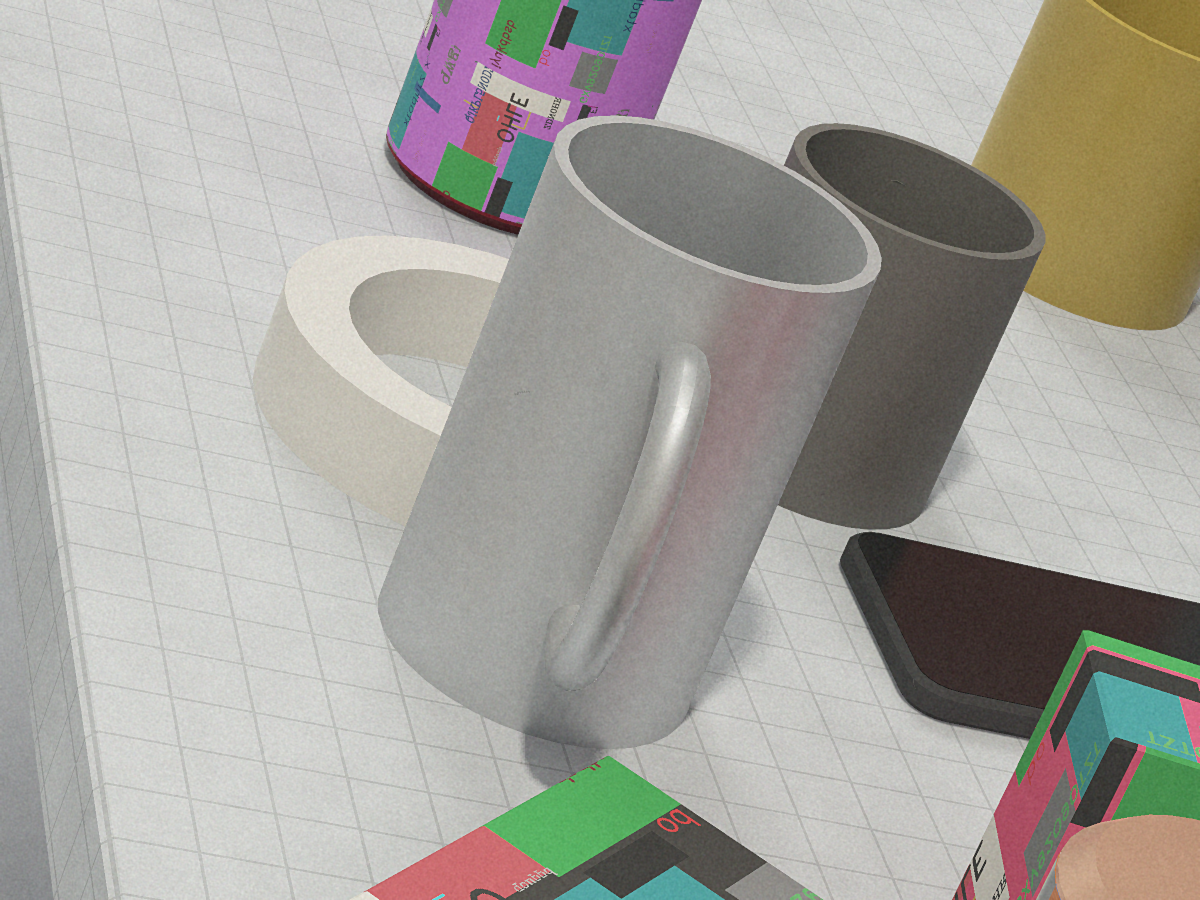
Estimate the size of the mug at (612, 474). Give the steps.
True size ≈ 13.1 cm
Edges: (514, 728), (740, 146)
Size in the image = sqrt((740 - 514)^2 + (728 - 146)^2) = 624 px
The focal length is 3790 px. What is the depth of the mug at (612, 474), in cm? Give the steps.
Distance from the camera = focal length * true size / size in the image = 3790 * 13.1 / 624 = 79.6 cm
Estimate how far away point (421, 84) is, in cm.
99.7
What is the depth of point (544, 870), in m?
0.679
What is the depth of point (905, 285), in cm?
88.8
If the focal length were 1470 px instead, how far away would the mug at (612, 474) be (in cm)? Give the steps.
Distance from the camera = focal length * true size / size in the image = 1470 * 13.1 / 624 = 30.9 cm
